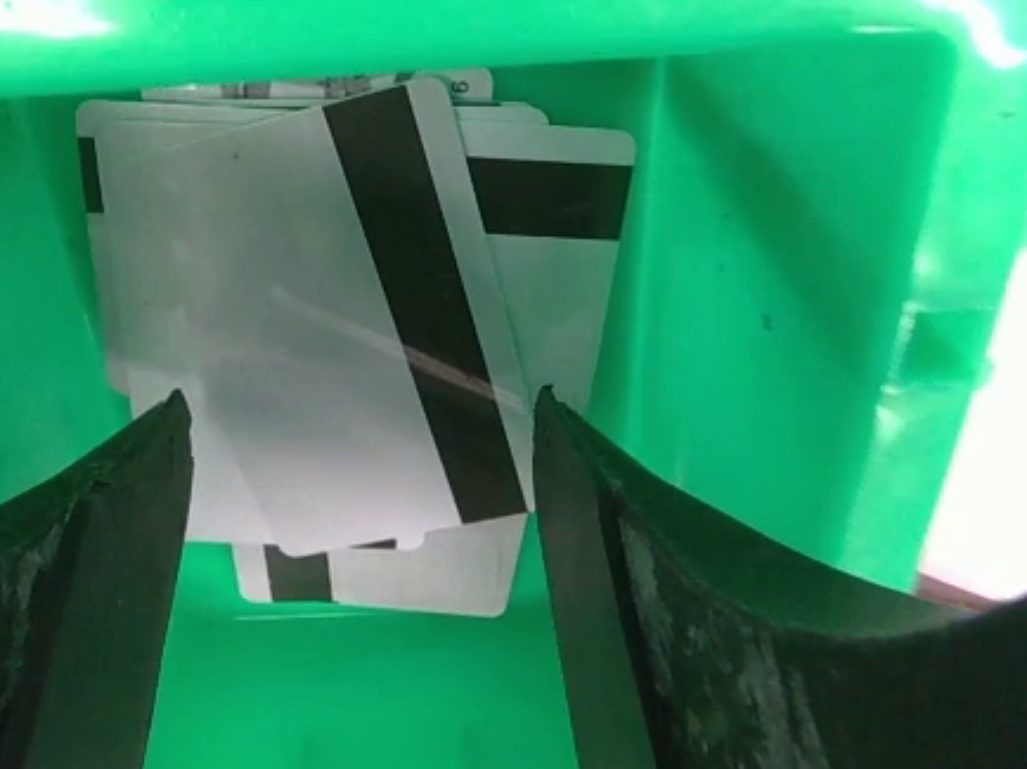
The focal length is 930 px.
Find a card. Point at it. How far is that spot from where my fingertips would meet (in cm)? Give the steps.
Where the fingertips would meet: pixel (358, 423), depth ≈ 14.9 cm
Card: pixel (320, 273), depth ≈ 15.5 cm
Forward = object depth − fingertip depth = 15.5 − 14.9 = 0.6 cm
Right of the fingertips ≈ -0.7 cm
Down from the fingertips ≈ -2.4 cm
Straight-line distance = √(forward² + right² + down²) = √(0.6² + (-0.7)² + (-2.4)²) = 2.6 cm
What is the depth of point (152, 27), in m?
0.069
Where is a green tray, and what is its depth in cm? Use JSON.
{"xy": [834, 69], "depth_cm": 9.7}
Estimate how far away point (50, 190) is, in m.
0.148
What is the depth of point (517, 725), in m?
0.195
